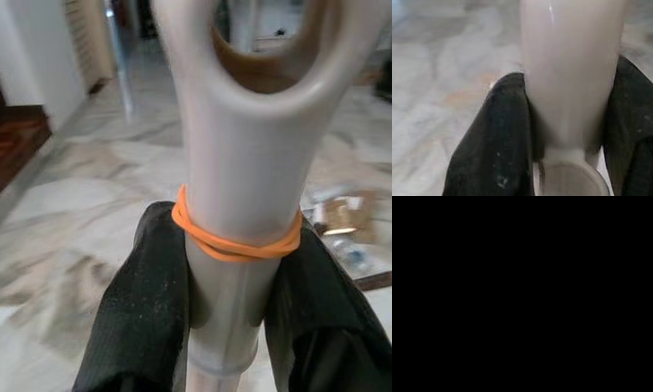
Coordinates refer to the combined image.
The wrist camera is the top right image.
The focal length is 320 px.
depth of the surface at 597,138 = 7.6 centimeters
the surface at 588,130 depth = 7.3 centimeters
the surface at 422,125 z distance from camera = 118.0 centimeters
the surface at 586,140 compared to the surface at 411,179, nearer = the surface at 586,140
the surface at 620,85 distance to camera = 7.2 centimeters
